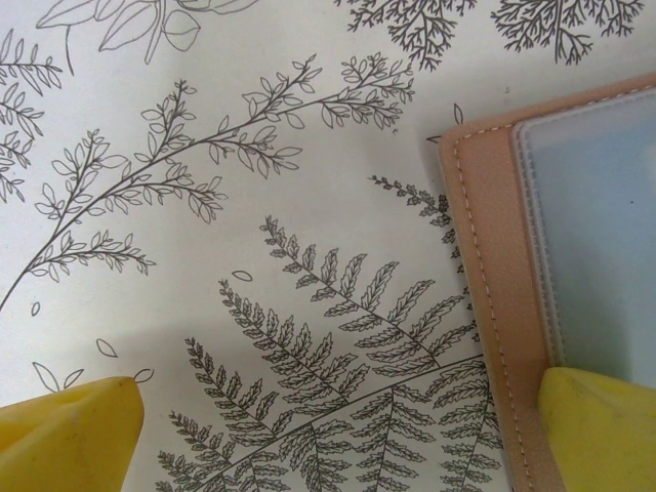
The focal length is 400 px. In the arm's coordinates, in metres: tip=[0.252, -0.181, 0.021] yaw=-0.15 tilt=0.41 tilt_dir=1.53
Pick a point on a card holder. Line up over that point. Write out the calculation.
Card holder: pixel (490, 187)
Spot straight below the gripper: (340, 379)
Error right in the picture ≈ 0.035 m
Error up in the picture ≈ 0.047 m
Picture right, in the arm's axes = (cos(yaw), sin(yaw)) = (cos(-0.15), sin(-0.15)) = (0.989, -0.149)
Picture up, in the arm's axes = (-sin(yaw), cos(yaw)) = (0.149, 0.989)
Move = error right × picture right + error up × picture up = 0.035 × (0.989, -0.149) + 0.047 × (0.149, 0.989) = (0.042, 0.041) m
Goal = tip + move = (0.252, -0.181) + (0.042, 0.041) = (0.294, -0.140) m
Length of the move = √(0.042² + 0.041²) = 0.059 m
Already lined up (within 0.02 m)? 0.059 ≥ 0.02, so no
